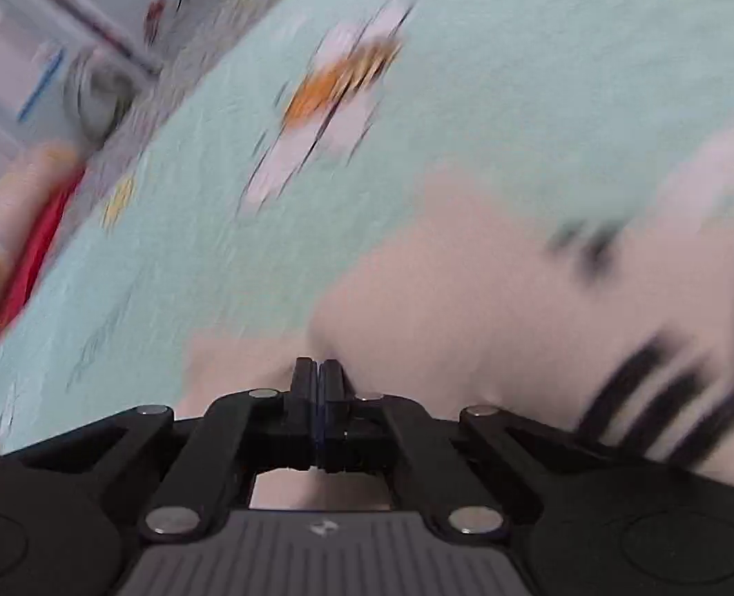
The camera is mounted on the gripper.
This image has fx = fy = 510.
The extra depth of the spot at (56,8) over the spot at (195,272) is 134 centimeters.
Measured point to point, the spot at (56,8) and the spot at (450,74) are 226 centimeters apart.
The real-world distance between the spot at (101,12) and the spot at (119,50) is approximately 20 centimeters.
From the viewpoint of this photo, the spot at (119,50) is 185 centimeters away.
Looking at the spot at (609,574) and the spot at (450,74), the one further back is the spot at (450,74).
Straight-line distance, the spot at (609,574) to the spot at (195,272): 29 centimeters.
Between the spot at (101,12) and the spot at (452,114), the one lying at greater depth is the spot at (101,12).
